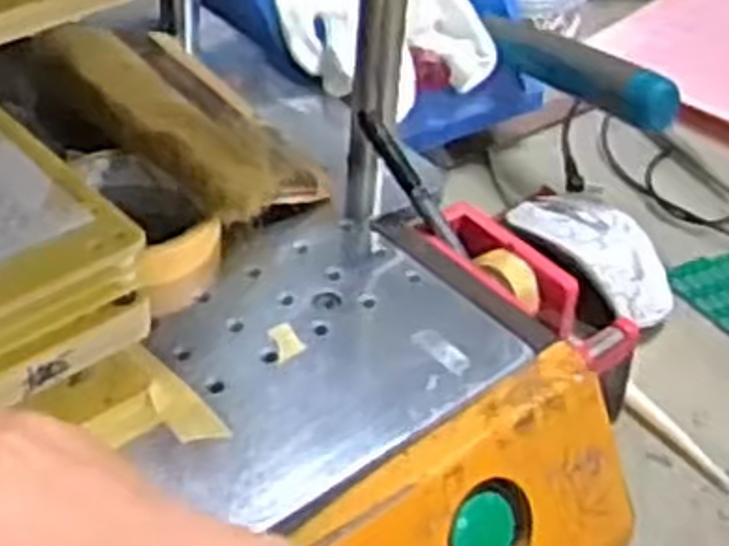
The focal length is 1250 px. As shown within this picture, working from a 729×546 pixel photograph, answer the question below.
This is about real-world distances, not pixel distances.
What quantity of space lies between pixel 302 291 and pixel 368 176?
0.363 feet

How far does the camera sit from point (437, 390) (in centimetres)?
55.7

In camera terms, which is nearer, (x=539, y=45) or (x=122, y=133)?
(x=122, y=133)

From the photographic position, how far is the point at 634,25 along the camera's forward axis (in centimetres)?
104.3

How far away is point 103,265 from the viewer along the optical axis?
48.4 centimetres

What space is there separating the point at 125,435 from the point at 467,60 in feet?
1.203

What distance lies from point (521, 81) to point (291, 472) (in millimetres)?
390

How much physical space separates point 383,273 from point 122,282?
0.517ft

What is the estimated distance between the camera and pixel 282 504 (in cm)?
50.6

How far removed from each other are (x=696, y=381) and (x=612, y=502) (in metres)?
0.127

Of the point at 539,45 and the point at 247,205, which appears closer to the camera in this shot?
the point at 247,205

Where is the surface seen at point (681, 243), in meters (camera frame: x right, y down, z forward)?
(0.197, -0.019, 0.774)

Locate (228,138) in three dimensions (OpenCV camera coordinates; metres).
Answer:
(-0.067, -0.067, 0.623)

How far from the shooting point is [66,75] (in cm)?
67.4

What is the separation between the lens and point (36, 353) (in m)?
0.481

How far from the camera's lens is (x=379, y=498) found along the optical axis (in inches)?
20.08

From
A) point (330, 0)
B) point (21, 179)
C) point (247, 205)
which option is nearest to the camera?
point (21, 179)

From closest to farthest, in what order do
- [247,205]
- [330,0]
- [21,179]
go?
[21,179] → [247,205] → [330,0]

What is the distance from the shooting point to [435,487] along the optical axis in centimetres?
51.7

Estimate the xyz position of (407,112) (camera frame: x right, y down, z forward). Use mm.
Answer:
(26, -97, 755)

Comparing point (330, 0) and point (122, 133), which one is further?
point (330, 0)

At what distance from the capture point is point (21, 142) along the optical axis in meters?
0.532

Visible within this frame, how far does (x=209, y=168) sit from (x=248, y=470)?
15.3 centimetres
